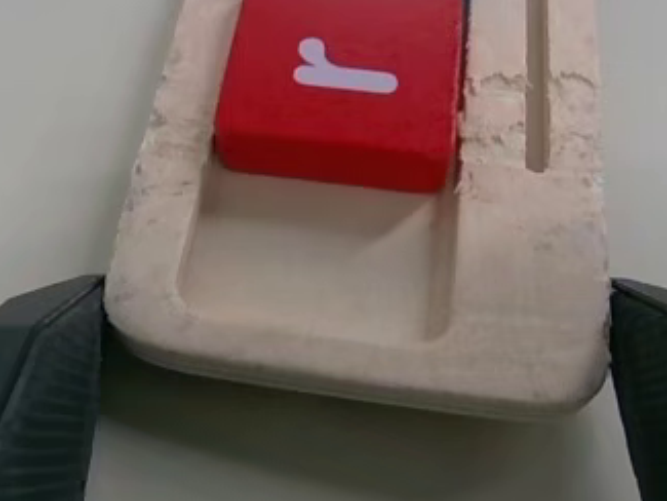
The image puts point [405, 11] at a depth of 4 inches.
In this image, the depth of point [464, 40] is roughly 4 inches.
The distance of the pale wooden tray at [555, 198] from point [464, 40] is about 1 inch.
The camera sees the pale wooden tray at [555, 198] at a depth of 4 inches.
